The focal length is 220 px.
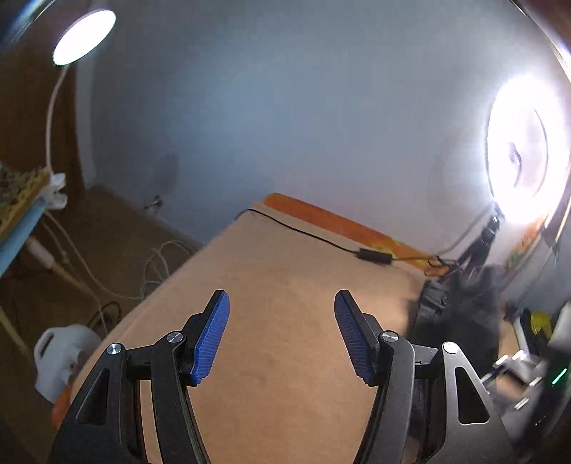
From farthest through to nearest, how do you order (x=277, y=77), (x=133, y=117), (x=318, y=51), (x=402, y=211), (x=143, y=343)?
(x=133, y=117) → (x=402, y=211) → (x=277, y=77) → (x=318, y=51) → (x=143, y=343)

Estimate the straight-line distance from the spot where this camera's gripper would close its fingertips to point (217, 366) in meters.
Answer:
0.145

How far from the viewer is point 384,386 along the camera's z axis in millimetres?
49

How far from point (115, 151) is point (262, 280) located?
3.133ft

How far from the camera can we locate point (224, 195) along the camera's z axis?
2.056ft

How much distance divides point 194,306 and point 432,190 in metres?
0.506

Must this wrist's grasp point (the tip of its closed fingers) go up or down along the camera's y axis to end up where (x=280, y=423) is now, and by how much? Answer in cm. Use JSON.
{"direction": "down", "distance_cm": 15.4}

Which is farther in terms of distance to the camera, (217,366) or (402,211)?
(402,211)

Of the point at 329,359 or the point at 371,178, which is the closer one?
the point at 329,359

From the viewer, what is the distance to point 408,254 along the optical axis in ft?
1.477

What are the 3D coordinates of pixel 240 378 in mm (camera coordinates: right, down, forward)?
(-44, 152, 195)

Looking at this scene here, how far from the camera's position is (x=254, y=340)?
23.6cm

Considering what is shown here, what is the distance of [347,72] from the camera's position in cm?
33.8

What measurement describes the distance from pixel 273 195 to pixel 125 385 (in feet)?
1.667

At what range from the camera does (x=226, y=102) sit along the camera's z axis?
469 mm

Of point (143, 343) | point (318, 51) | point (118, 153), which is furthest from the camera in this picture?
point (118, 153)

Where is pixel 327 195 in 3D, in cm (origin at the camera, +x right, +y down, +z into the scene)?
(10.9, -9.6, 50.8)

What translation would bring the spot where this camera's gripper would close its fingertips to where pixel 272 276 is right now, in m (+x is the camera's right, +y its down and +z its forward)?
(-0.014, 0.024, 0.190)

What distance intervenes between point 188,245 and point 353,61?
831mm

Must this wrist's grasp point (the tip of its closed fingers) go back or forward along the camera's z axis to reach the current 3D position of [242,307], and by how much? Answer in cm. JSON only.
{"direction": "forward", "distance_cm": 13.9}

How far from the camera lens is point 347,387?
202 mm

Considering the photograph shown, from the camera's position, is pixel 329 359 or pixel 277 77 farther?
pixel 277 77

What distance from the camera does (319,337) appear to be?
254 mm

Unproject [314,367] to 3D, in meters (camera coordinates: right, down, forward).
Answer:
(0.038, 0.152, 0.220)

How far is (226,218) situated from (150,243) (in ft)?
1.405

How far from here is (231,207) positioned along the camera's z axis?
640mm

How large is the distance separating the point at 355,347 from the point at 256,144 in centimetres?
51.4
